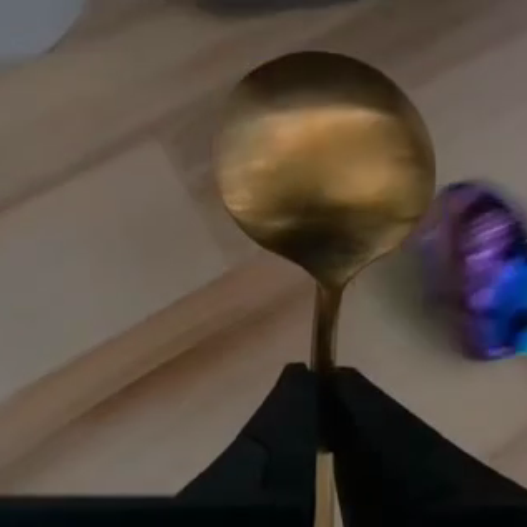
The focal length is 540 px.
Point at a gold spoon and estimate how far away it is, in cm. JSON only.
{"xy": [326, 158], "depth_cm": 9.1}
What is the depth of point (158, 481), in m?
0.155
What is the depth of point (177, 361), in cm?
15.3
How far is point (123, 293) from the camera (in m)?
0.149
